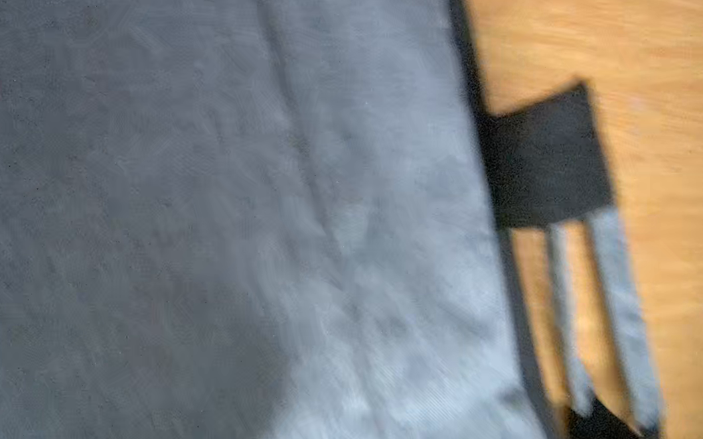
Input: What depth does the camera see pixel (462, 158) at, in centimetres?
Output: About 16.2 centimetres.
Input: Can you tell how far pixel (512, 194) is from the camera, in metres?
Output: About 0.164 metres.
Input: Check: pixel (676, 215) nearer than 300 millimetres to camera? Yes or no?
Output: Yes.
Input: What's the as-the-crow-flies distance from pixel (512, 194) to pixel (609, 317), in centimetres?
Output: About 8.9 centimetres.
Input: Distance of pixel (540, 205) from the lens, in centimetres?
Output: About 16.2 centimetres.
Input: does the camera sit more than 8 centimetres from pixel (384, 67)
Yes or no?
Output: Yes.
